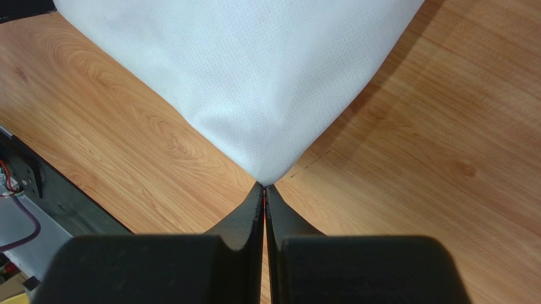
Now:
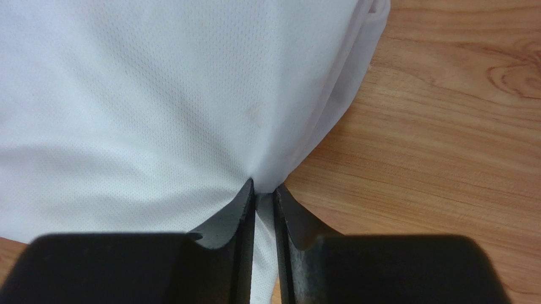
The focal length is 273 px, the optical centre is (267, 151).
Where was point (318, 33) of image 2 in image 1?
out of view
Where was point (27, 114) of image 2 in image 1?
out of view
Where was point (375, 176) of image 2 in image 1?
[451, 42]
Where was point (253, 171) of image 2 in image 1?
moved
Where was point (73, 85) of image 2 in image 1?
out of view
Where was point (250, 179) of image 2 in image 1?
moved
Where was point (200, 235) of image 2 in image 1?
on the gripper
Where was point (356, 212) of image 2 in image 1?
[404, 95]
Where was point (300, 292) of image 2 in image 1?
on the gripper
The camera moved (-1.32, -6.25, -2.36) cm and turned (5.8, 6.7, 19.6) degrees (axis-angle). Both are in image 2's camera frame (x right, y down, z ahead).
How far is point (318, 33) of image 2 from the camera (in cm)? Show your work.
Match in image 1: out of view, so can't triangulate
Depth: about 10.2 cm
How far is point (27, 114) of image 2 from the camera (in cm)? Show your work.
Match in image 1: out of view, so can't triangulate
Depth: about 14.0 cm
